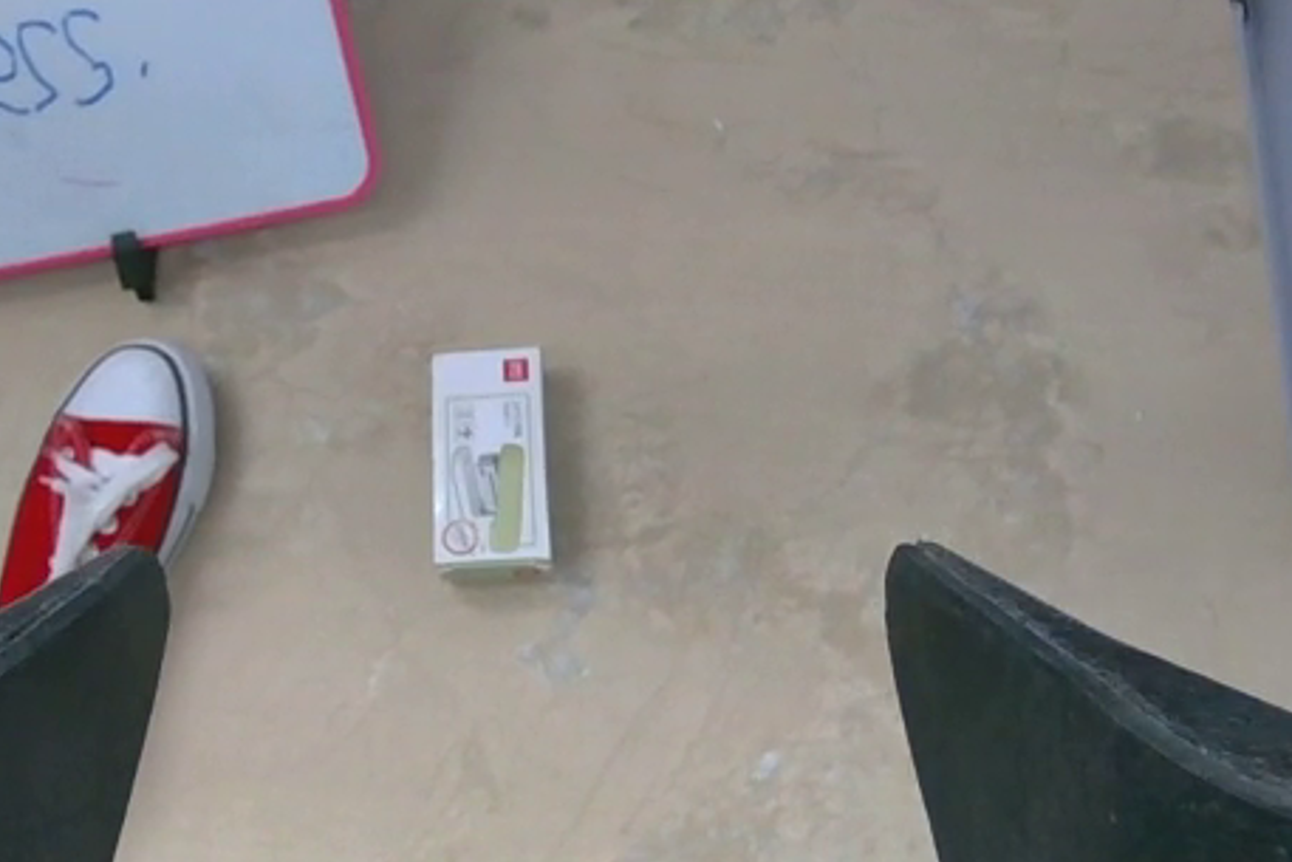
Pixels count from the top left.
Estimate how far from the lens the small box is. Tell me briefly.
576 millimetres or so.
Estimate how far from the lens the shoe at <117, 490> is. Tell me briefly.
594 millimetres or so.
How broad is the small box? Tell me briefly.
Looks like 55 millimetres.
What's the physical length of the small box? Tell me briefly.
My estimate is 114 millimetres.
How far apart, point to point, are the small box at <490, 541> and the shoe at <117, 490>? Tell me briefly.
They're about 184 millimetres apart.
